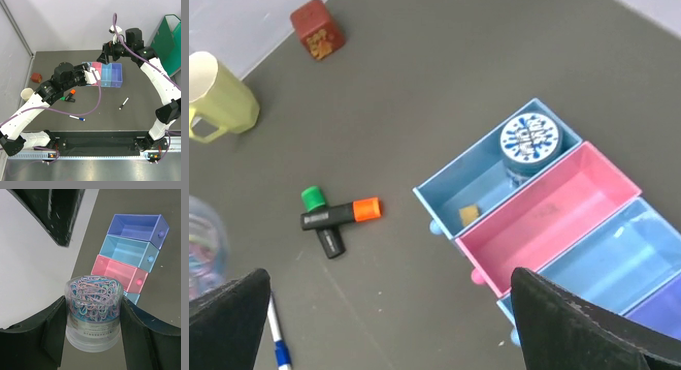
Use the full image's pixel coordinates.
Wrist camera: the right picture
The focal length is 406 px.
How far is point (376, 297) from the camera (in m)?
0.506
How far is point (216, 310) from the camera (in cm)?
10.4
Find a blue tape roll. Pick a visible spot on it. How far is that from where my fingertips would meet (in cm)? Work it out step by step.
Where the fingertips would meet: at (388, 276), depth ≈ 14.9 cm
Blue tape roll: at (531, 141), depth ≈ 42.2 cm
Forward = object depth - fingertip depth = 42.2 - 14.9 = 27.3 cm
Right of the fingertips ≈ 14.2 cm
Down from the fingertips ≈ -10.4 cm
Straight-line distance = √(forward² + right² + down²) = √(27.3² + 14.2² + (-10.4)²) = 32.5 cm
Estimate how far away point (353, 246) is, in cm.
53.5
